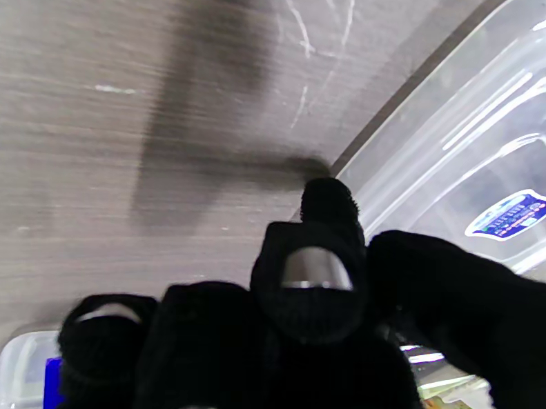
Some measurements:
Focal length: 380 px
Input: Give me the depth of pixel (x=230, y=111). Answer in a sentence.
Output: The camera sees pixel (x=230, y=111) at a depth of 10.9 cm.
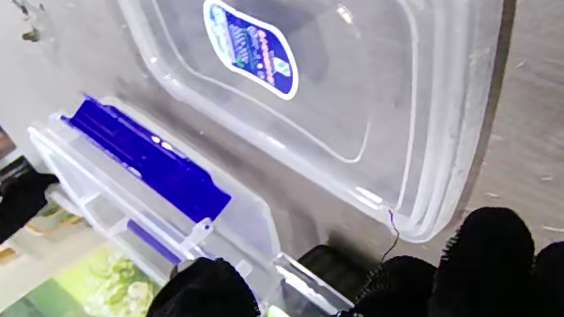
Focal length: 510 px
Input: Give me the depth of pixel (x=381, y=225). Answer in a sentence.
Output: The camera sees pixel (x=381, y=225) at a depth of 27.0 cm.
